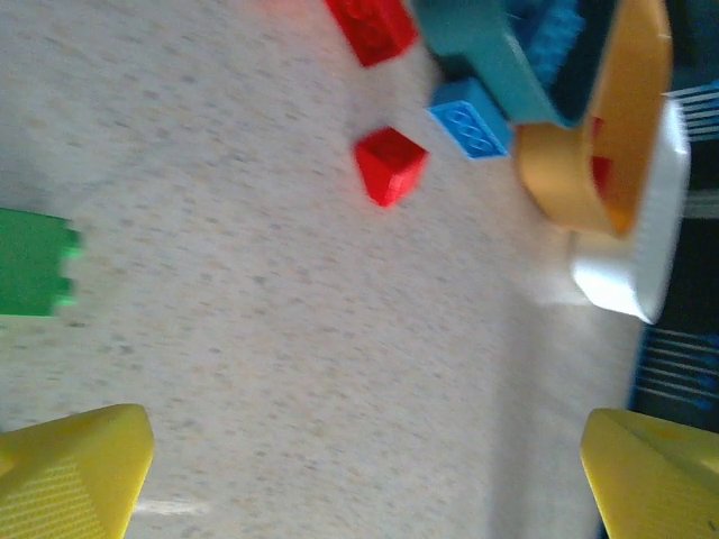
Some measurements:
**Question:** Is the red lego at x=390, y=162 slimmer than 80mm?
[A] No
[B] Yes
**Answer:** [B] Yes

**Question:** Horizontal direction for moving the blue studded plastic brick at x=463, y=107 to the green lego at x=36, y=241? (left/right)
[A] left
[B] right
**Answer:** [A] left

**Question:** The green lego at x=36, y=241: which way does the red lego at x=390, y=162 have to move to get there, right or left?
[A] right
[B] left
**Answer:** [B] left

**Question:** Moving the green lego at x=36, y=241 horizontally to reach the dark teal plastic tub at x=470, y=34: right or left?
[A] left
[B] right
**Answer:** [B] right

